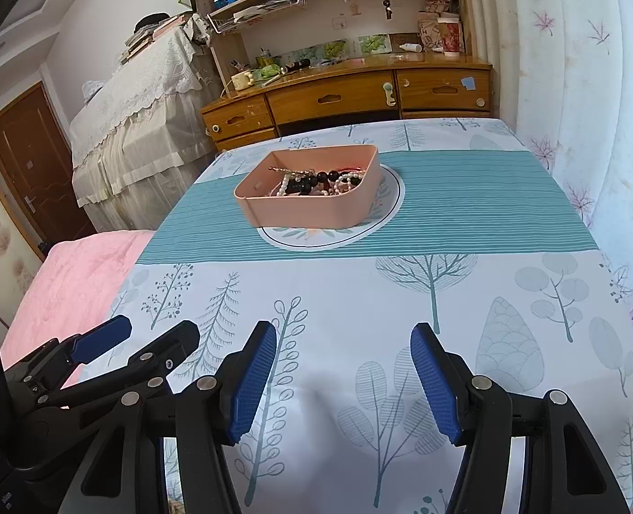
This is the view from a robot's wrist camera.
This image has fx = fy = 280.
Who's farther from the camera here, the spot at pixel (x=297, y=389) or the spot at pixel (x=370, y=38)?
the spot at pixel (x=370, y=38)
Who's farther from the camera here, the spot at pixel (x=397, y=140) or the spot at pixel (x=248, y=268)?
the spot at pixel (x=397, y=140)
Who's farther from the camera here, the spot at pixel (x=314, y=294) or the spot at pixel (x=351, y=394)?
the spot at pixel (x=314, y=294)
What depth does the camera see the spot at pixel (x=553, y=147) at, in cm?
43.4 cm
